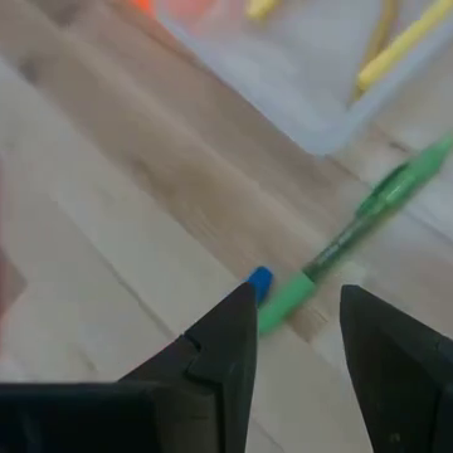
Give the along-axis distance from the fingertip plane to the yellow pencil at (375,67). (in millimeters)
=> 120 millimeters.
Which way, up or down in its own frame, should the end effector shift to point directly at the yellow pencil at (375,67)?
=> Shift up.
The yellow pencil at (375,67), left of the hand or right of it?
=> For the yellow pencil at (375,67), it's right.
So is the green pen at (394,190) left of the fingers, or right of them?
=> right
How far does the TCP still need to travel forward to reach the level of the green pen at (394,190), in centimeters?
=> Estimated 9.1 centimeters.
